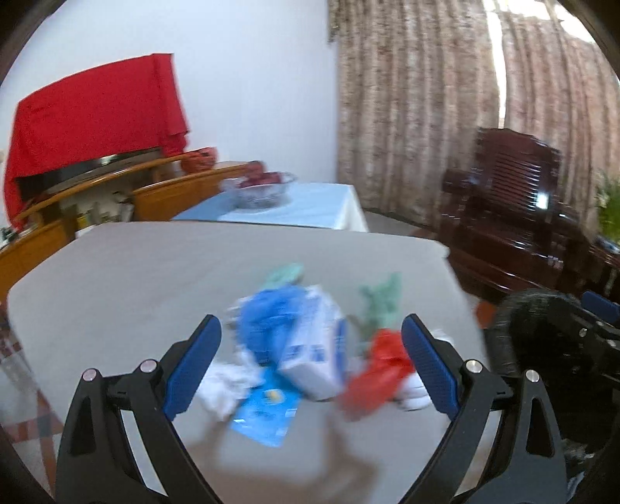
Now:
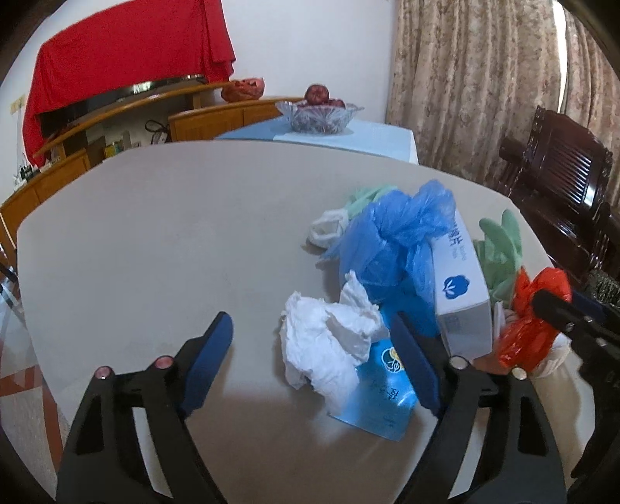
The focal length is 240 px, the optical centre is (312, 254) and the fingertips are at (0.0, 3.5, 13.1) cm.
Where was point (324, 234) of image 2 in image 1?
[233, 317]
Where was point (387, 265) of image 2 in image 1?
[259, 340]
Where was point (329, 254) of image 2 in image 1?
[238, 330]
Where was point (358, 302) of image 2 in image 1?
[245, 363]
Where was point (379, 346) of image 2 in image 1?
[259, 389]
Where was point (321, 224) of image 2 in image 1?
[233, 310]
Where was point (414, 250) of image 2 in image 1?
[275, 329]
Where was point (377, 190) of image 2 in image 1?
[282, 273]
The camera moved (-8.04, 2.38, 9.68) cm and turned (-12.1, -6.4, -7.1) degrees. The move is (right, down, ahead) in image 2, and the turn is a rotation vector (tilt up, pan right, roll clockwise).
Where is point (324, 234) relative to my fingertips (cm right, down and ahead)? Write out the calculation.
In image 1: (233, 317)
Lens distortion: too large to triangulate
Depth ≈ 20.6 cm
Right of the camera = (x − centre x) × depth ÷ focal length = (324 − 312) × 20.6 ÷ 240 = 1.0 cm
Down from the camera = (y − centre y) × depth ÷ focal length = (234 − 254) × 20.6 ÷ 240 = -1.7 cm
Offset = (right, down, depth) − fingertips = (1.0, -1.7, 20.6) − (0.0, 3.5, 13.1) = (1.0, -5.2, 7.5) cm
Would the fingertips close on that exact spot? no
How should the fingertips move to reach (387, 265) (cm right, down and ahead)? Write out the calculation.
In image 1: (259, 340)
Lens distortion: too large to triangulate
Depth ≈ 14.3 cm
Right of the camera = (x − centre x) × depth ÷ focal length = (387 − 312) × 14.3 ÷ 240 = 4.5 cm
Down from the camera = (y − centre y) × depth ÷ focal length = (265 − 254) × 14.3 ÷ 240 = 0.7 cm
Offset = (right, down, depth) − fingertips = (4.5, 0.7, 14.3) − (0.0, 3.5, 13.1) = (4.5, -2.8, 1.2) cm
Would the fingertips close on that exact spot? no
